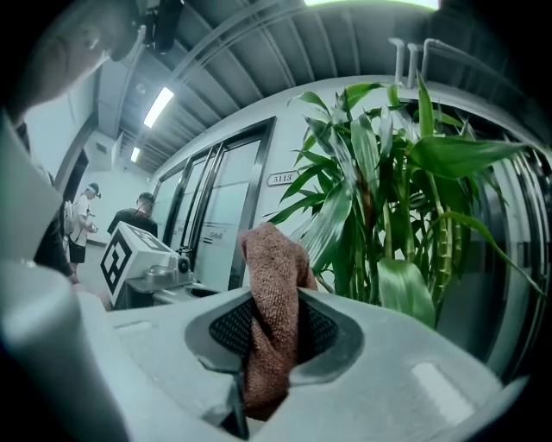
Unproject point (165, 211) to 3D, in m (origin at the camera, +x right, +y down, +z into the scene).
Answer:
(-2.155, -0.204, 2.060)

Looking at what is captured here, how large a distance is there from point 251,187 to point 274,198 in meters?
0.260

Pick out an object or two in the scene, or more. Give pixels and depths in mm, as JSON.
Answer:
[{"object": "cloth", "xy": [271, 277], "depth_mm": 77}]

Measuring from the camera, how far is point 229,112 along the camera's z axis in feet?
5.868

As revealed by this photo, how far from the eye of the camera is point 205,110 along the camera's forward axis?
1.718 meters

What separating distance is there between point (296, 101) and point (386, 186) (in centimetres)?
163.7

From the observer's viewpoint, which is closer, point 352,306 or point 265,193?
point 352,306

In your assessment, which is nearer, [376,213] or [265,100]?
[376,213]

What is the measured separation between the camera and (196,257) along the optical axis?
126.8 cm

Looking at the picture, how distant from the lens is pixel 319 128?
251 mm

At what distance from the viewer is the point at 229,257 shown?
3.427 ft

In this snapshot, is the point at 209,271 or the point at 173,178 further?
the point at 173,178

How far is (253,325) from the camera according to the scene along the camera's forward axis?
2.99 inches

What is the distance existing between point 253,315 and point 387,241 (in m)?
0.215

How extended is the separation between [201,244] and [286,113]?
166.6cm

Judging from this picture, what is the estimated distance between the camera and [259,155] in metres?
1.109

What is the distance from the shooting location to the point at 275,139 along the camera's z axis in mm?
1086

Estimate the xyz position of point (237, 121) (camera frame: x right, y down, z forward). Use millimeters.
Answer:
(-575, -1466, 1588)
